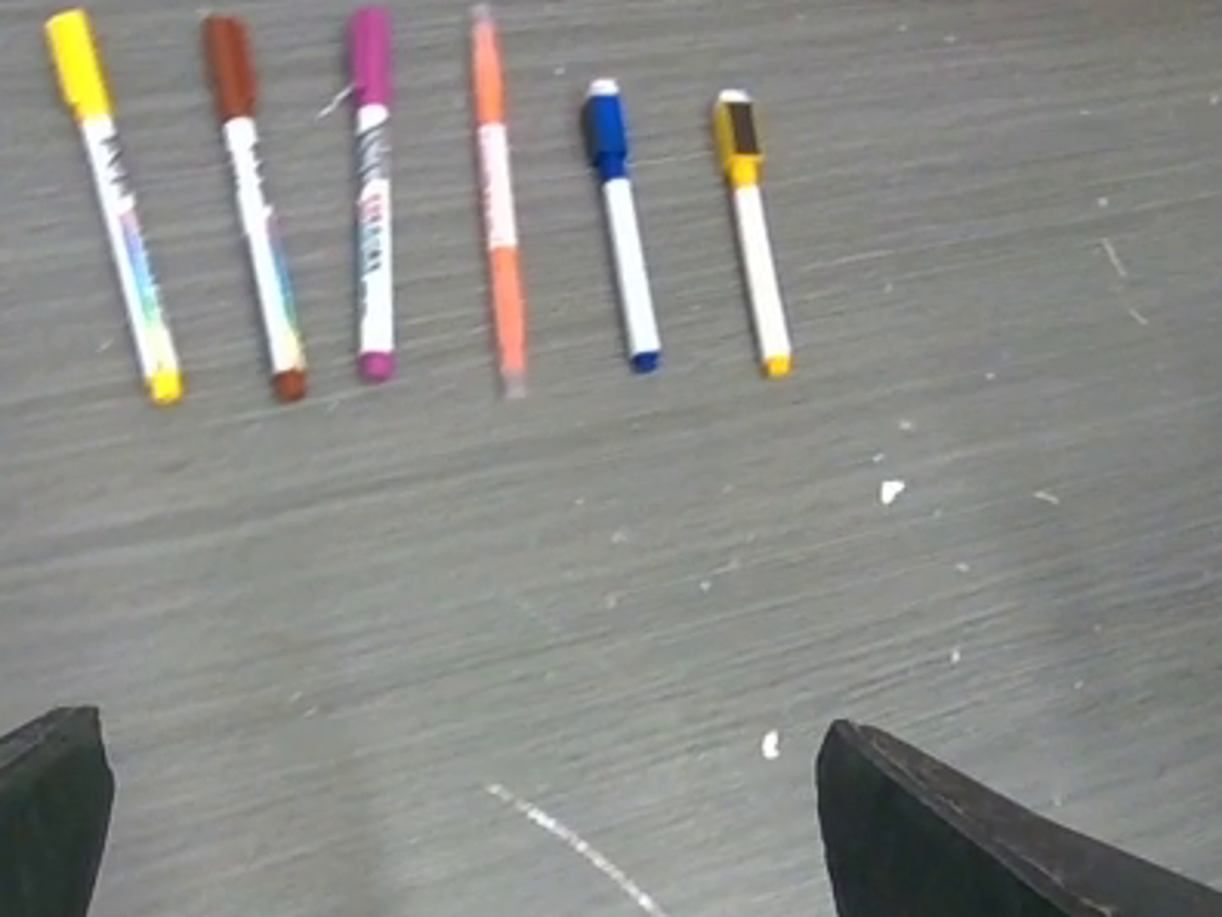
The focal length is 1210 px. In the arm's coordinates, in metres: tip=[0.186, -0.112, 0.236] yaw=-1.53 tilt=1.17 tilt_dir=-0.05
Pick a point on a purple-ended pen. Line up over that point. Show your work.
Purple-ended pen: at (371, 23)
Going straight down, the gripper lands at: (306, 856)
Gap right in the picture: about 0.008 m
Gap up in the picture: about 0.286 m
Picture right, in the arm's axes = (cos(yaw), sin(yaw)) = (cos(-1.53), sin(-1.53)) = (0.041, -0.999)
Picture up, in the arm's axes = (-sin(yaw), cos(yaw)) = (0.999, 0.041)
Move = gap right * picture right + gap up * picture up = 0.008 * (0.041, -0.999) + 0.286 * (0.999, 0.041) = (0.286, 0.004) m
Goal = tip + move = (0.186, -0.112) + (0.286, 0.004) = (0.472, -0.108) m
Distance to move = sqrt(0.286^2 + 0.004^2) = 0.286 m
Lined up to begin with (within 0.02 m)? 0.286 >= 0.02, so no
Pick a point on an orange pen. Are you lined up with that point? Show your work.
Orange pen: at (489, 78)
Going straight down, the gripper lands at: (306, 856)
Gap right in the picture: about 0.051 m
Gap up in the picture: about 0.274 m
Picture right, in the arm's axes = (cos(yaw), sin(yaw)) = (cos(-1.53), sin(-1.53)) = (0.041, -0.999)
Picture up, in the arm's axes = (-sin(yaw), cos(yaw)) = (0.999, 0.041)
Move = gap right * picture right + gap up * picture up = 0.051 * (0.041, -0.999) + 0.274 * (0.999, 0.041) = (0.276, -0.040) m
Goal = tip + move = (0.186, -0.112) + (0.276, -0.040) = (0.462, -0.152) m
Distance to move = sqrt(0.276^2 + (-0.040)^2) = 0.279 m
Lined up (within 0.02 m)? 0.279 >= 0.02, so no
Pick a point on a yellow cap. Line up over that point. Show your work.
Yellow cap: at (69, 38)
Going straight down, the gripper lands at: (306, 856)
Gap right in the picture: about -0.091 m
Gap up in the picture: about 0.261 m
Picture right, in the arm's axes = (cos(yaw), sin(yaw)) = (cos(-1.53), sin(-1.53)) = (0.041, -0.999)
Picture up, in the arm's axes = (-sin(yaw), cos(yaw)) = (0.999, 0.041)
Move = gap right * picture right + gap up * picture up = -0.091 * (0.041, -0.999) + 0.261 * (0.999, 0.041) = (0.257, 0.102) m
Goal = tip + move = (0.186, -0.112) + (0.257, 0.102) = (0.443, -0.010) m
Distance to move = sqrt(0.257^2 + 0.102^2) = 0.277 m
Lined up to begin with (within 0.02 m)? 0.277 >= 0.02, so no
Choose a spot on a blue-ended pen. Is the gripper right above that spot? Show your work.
Blue-ended pen: at (606, 131)
Going straight down, the gripper lands at: (306, 856)
Gap right in the picture: about 0.093 m
Gap up in the picture: about 0.255 m
Picture right, in the arm's axes = (cos(yaw), sin(yaw)) = (cos(-1.53), sin(-1.53)) = (0.041, -0.999)
Picture up, in the arm's axes = (-sin(yaw), cos(yaw)) = (0.999, 0.041)
Move = gap right * picture right + gap up * picture up = 0.093 * (0.041, -0.999) + 0.255 * (0.999, 0.041) = (0.259, -0.082) m
Goal = tip + move = (0.186, -0.112) + (0.259, -0.082) = (0.445, -0.194) m
Distance to move = sqrt(0.259^2 + (-0.082)^2) = 0.272 m
Lined up (within 0.02 m)? 0.272 >= 0.02, so no
